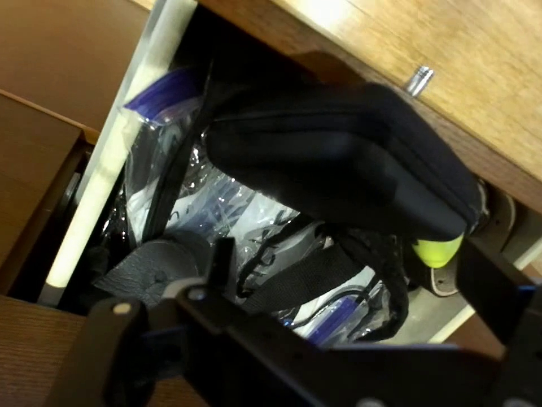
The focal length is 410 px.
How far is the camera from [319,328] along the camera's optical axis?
324 millimetres

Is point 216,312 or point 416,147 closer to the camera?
point 216,312

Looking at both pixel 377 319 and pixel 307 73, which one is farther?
pixel 377 319

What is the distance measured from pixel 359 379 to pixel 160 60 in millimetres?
174

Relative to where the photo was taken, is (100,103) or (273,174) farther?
(100,103)

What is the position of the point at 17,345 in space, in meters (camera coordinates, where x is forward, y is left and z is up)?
(0.216, 0.133, -0.075)

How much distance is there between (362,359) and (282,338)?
18mm

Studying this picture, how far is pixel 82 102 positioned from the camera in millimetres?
472

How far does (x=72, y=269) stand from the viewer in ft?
0.859

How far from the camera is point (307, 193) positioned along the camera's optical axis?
8.31 inches

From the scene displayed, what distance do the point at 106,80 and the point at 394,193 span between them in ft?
1.585

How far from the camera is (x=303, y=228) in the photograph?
0.328 metres

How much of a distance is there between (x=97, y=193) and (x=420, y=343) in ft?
0.935

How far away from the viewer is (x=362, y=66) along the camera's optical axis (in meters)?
0.198

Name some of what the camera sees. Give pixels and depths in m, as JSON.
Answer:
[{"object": "black bag", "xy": [335, 153], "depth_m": 0.174}]

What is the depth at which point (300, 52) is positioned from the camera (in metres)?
0.188

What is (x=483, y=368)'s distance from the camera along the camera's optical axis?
0.088m

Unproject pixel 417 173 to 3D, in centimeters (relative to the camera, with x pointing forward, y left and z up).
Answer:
(18.0, -6.3, 1.3)
